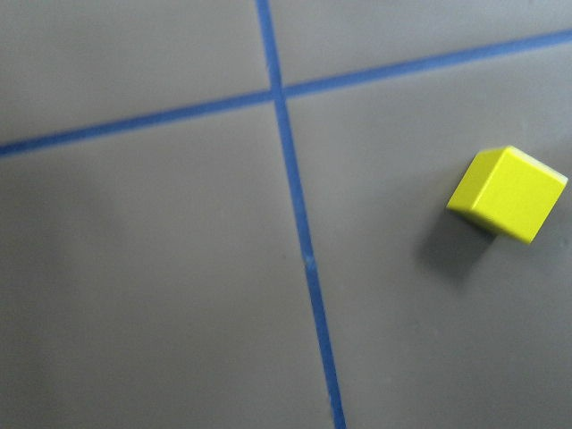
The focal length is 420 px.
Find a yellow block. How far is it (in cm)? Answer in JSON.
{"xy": [507, 192], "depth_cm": 28.7}
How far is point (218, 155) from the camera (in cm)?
33.2
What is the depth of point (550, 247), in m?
0.335
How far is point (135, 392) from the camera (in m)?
0.350
